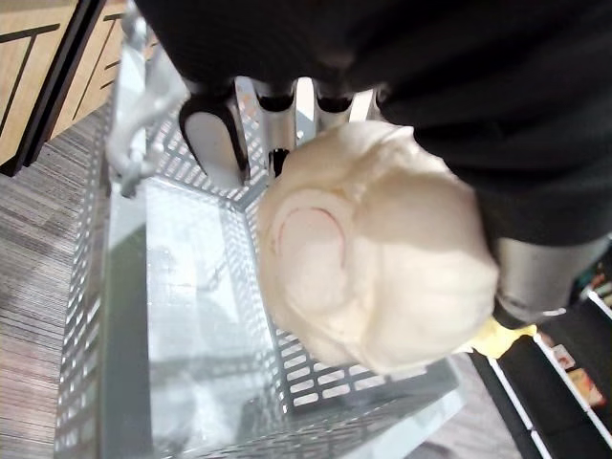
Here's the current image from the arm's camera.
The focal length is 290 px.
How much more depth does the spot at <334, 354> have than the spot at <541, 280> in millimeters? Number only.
24
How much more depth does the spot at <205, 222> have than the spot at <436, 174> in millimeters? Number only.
353
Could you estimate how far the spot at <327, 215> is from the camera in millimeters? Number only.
88
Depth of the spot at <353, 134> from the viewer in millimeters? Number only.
97
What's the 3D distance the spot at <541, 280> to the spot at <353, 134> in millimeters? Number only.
68
